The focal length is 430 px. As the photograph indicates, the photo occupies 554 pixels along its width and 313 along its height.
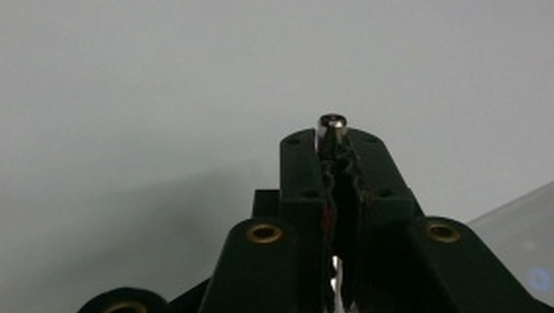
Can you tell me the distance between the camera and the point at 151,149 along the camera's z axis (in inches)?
5.72

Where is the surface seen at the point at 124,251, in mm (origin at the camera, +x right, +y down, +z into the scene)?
(-44, 27, 123)

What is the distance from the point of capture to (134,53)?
16.8cm

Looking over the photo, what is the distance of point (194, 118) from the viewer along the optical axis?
0.158 m

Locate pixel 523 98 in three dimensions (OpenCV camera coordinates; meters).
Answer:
(0.139, -0.033, 0.235)

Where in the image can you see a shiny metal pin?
(329, 124)

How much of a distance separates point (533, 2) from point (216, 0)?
0.258m

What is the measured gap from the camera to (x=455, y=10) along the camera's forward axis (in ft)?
0.891

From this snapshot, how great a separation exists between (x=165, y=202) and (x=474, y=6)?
0.829 feet

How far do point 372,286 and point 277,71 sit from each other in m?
0.126

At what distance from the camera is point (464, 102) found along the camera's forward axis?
0.216 m

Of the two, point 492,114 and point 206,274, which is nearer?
point 206,274

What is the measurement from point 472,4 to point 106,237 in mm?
275

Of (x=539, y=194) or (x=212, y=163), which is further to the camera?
(x=539, y=194)

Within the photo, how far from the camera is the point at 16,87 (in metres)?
0.144

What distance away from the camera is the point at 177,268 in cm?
12.5

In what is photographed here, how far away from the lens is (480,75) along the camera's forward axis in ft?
0.773
